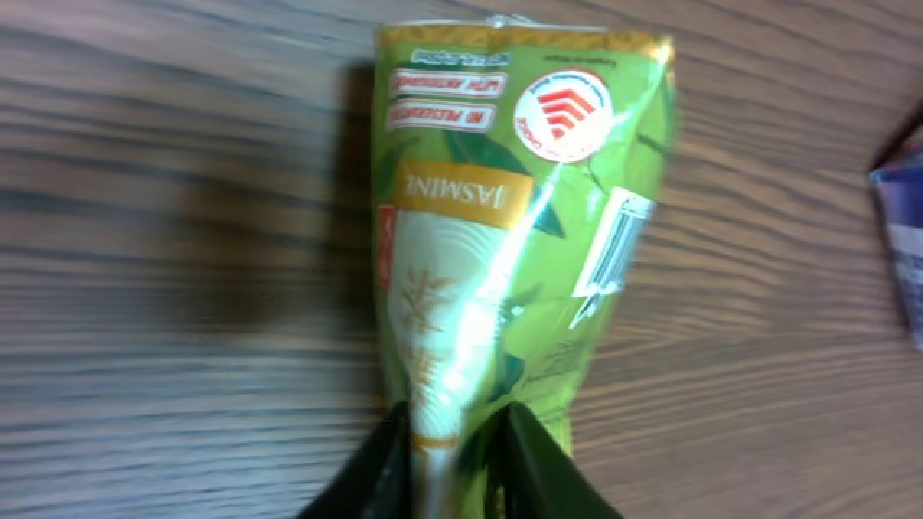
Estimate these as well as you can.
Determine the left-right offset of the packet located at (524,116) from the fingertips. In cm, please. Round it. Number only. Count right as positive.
1

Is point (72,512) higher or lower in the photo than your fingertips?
lower

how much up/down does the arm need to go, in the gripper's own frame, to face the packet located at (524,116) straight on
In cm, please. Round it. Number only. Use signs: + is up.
6

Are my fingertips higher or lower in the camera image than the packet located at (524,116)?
lower

